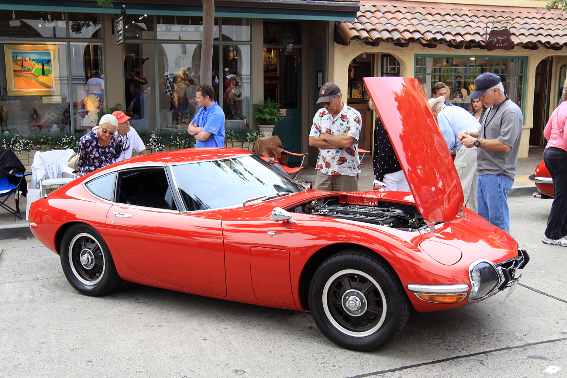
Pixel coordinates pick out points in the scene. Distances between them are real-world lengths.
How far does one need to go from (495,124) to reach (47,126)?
8.70m

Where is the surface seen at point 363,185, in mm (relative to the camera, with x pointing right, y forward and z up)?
(1549, 9891, 75)

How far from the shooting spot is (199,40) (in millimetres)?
11188

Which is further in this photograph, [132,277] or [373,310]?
[132,277]

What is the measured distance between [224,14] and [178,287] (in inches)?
290

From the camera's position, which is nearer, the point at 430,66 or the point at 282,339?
the point at 282,339

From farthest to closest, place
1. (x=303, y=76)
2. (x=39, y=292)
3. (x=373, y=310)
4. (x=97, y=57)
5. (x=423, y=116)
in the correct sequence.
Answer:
(x=303, y=76) → (x=97, y=57) → (x=39, y=292) → (x=423, y=116) → (x=373, y=310)

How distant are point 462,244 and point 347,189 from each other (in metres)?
2.50

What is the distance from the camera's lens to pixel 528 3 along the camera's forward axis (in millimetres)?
14039

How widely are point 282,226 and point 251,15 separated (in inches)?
302

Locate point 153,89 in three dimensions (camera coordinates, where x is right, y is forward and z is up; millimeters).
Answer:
(-2814, 11086, 2152)

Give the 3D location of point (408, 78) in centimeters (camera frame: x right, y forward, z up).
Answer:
(103, 425, 91)

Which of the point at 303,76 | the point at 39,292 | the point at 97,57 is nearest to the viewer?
the point at 39,292

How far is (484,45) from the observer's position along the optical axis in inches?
476

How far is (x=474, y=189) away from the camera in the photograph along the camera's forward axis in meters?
6.77

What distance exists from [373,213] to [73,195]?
9.31 feet

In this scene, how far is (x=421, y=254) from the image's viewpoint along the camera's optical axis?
10.9 feet

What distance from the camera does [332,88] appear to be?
18.4 feet

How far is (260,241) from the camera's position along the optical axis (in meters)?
3.73

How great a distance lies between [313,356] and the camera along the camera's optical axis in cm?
351

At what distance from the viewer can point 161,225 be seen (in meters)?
4.18

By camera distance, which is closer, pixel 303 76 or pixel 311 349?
pixel 311 349

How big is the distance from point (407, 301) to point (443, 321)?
0.86m
